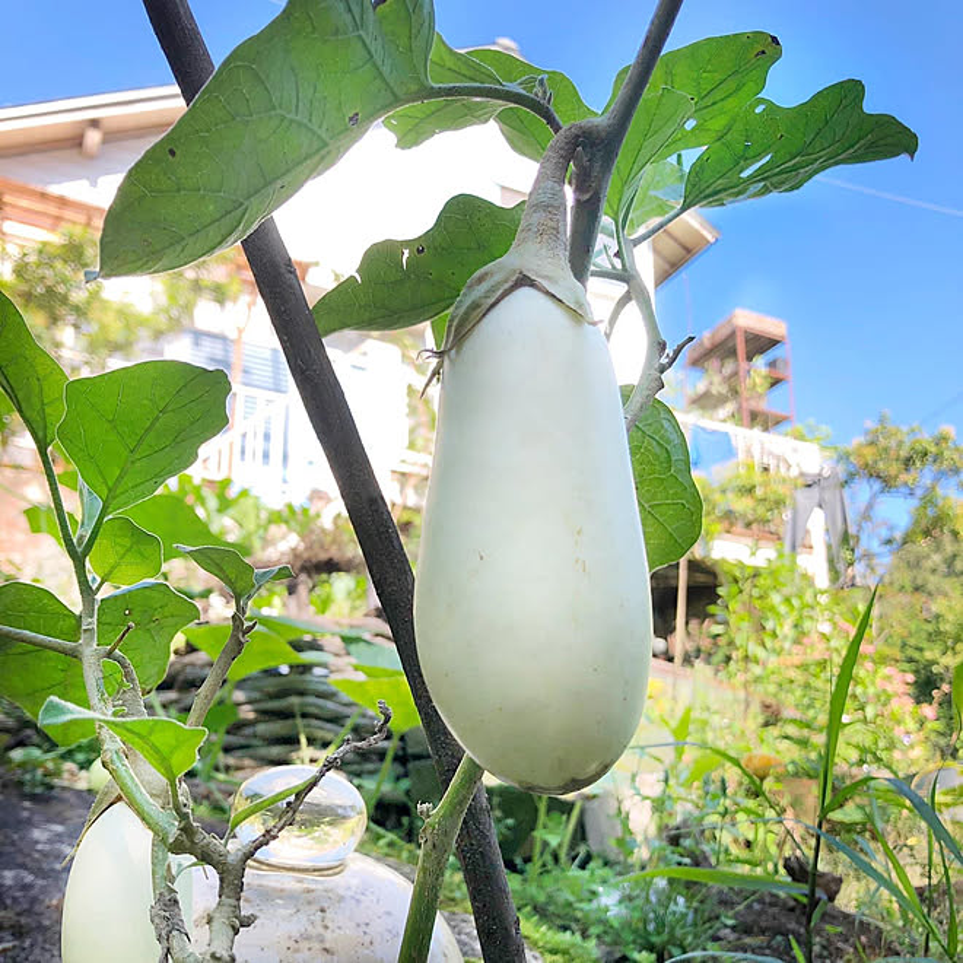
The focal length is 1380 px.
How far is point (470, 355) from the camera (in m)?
0.445
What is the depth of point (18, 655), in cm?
61.4
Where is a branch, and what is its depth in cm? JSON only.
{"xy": [436, 861], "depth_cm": 51.1}
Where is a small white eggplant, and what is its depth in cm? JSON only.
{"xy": [533, 552], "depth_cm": 41.7}
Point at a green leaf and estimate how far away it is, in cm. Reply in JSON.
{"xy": [794, 145], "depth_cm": 60.0}
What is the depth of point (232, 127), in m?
0.442
